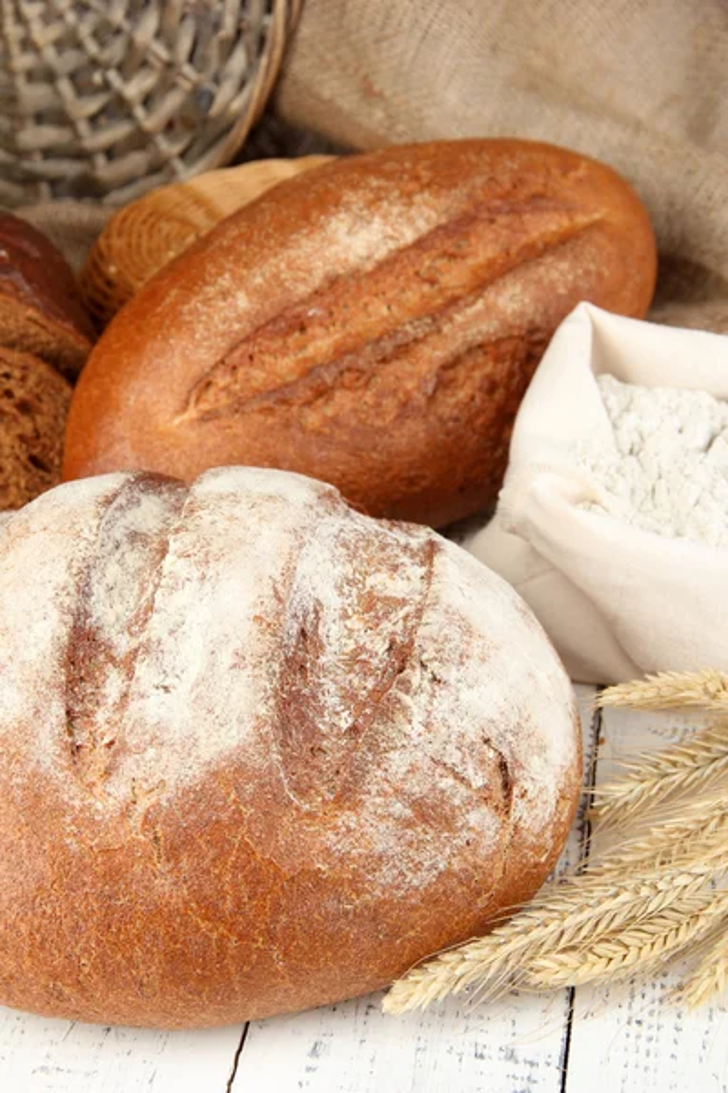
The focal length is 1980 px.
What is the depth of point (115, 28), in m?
0.895
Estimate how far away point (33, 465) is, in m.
0.777
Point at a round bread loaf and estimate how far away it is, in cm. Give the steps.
Position in the image: (364, 326)
Endpoints: (70, 441), (643, 217)
Apparent size = sqrt((643 - 70)^2 + (441 - 217)^2) = 615 px
Real size: about 23.0 cm
Distance from the camera = focal length * real size / apparent size = 1980 * 23.0 / 615 = 74.0 cm
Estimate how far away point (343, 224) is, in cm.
73.8
